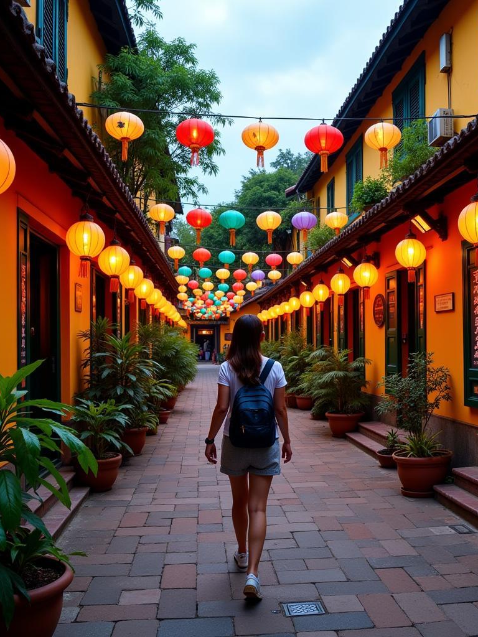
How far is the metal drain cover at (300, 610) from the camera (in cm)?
374.2
